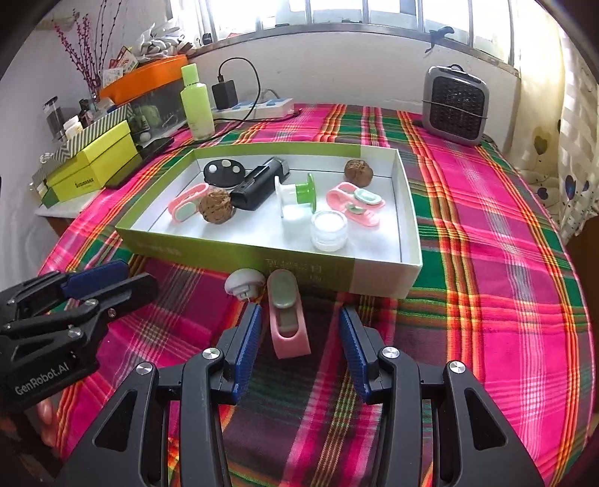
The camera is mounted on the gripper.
How far is the surface at (466, 200) away from the surface at (242, 350)?
A: 25 cm B: 15 cm
A
Which is nearer to the camera, would you say: the surface at (242, 350) or the surface at (273, 220)?
A: the surface at (242, 350) B: the surface at (273, 220)
A
The surface at (479, 275) vs the surface at (286, 166), which is nearer the lens?
A: the surface at (286, 166) B: the surface at (479, 275)
B
The surface at (466, 200): less than 10 cm from camera?
A: Yes B: No
B
Find the depth of the surface at (341, 216).
A: 16 cm B: 26 cm
A
please estimate depth for the surface at (135, 343)
A: 7 cm B: 13 cm
B
What's the spatial distance between the surface at (273, 220) and the surface at (479, 275)?
A: 9 cm B: 18 cm
B
